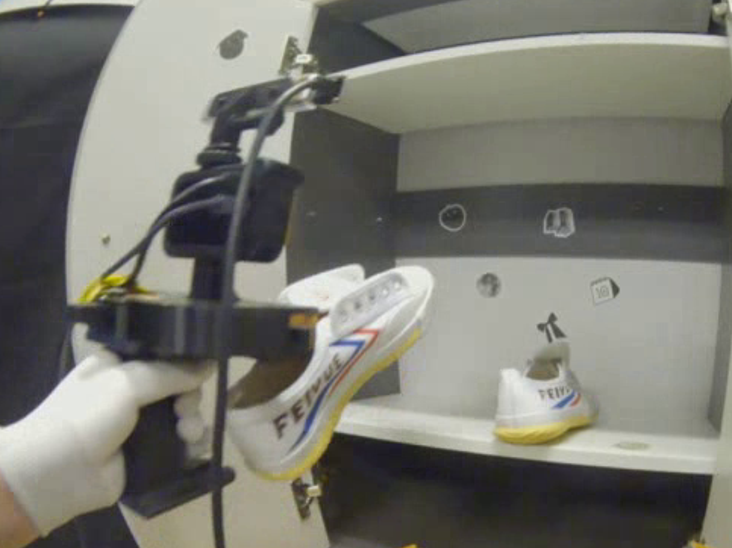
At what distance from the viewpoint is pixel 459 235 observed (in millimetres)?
730

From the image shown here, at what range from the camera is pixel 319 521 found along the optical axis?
1.771 feet

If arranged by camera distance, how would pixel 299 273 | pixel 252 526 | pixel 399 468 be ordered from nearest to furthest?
pixel 252 526 → pixel 299 273 → pixel 399 468

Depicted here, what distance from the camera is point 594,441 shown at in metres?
0.406

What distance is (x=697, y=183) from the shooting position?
533 mm

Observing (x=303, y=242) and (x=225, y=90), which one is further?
(x=303, y=242)

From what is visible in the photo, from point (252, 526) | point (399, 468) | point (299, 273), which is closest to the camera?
point (252, 526)

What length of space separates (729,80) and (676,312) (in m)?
0.361

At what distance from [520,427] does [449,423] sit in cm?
10.2

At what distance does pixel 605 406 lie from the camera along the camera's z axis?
60.2cm

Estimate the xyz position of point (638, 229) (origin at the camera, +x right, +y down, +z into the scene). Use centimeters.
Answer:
(35.8, -8.2, 58.0)

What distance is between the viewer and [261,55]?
506mm

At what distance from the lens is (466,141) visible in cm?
72.6

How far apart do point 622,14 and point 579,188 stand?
312mm

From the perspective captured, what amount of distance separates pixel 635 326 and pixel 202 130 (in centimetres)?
60.3

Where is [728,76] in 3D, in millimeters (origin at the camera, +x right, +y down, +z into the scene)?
(342, -270, 375)

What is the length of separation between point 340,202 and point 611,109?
38.5 centimetres

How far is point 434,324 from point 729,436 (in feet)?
1.678

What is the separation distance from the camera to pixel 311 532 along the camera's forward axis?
1.725 feet

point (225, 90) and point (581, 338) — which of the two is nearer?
point (225, 90)

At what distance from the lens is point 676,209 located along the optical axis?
550 millimetres

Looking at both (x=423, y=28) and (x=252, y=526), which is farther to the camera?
(x=423, y=28)

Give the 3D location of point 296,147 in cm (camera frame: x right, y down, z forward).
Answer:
(-9.5, -17.5, 57.9)
